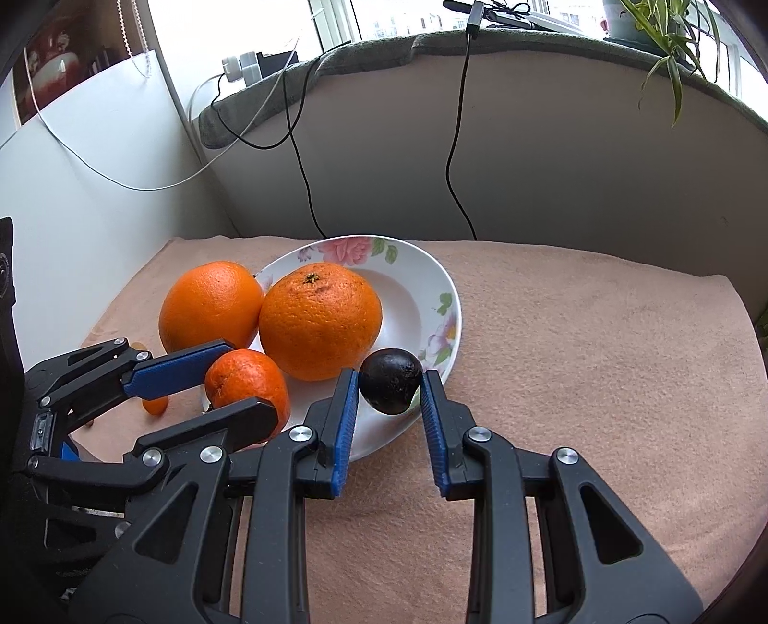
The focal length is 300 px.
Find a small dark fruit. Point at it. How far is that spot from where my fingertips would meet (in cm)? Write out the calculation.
Where the fingertips would meet: at (388, 384), depth ≈ 12.9 cm
Small dark fruit: at (391, 387), depth ≈ 11.1 cm
Ahead = object depth - fingertip depth = 11.1 - 12.9 = -1.8 cm
Right of the fingertips ≈ 0.1 cm
Down from the fingertips ≈ -0.4 cm
Distance = sqrt(ahead^2 + right^2 + down^2) = sqrt((-1.8)^2 + 0.1^2 + (-0.4)^2) = 1.8 cm
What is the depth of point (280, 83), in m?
0.31
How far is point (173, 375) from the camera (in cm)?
10.4
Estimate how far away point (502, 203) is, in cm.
34.0
